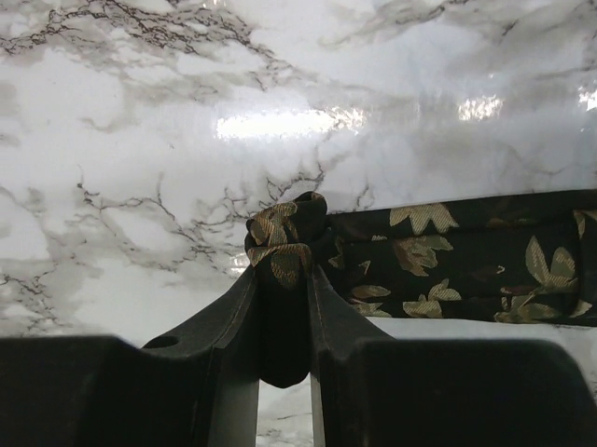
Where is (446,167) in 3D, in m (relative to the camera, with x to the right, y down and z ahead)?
(0.070, -0.029, 0.175)

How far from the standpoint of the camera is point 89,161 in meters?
0.213

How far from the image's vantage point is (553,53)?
0.157m

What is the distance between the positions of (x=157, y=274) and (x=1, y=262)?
0.382 feet

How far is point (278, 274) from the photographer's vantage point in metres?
0.125

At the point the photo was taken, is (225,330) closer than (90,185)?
Yes

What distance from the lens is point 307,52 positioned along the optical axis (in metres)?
0.177

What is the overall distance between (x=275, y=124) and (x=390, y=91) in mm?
58

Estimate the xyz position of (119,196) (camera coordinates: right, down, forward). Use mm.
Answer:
(-107, -18, 214)

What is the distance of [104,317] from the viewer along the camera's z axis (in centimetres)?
23.4

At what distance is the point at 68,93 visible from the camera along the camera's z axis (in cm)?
20.7

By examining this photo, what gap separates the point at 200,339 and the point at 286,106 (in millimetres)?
138

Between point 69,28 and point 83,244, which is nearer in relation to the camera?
point 69,28

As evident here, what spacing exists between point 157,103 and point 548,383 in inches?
8.25

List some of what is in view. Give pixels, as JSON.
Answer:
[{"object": "dark tie", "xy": [448, 262]}]

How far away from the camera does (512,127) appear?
0.545 ft

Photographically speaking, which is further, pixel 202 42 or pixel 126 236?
pixel 126 236

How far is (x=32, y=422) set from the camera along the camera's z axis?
1.16 inches
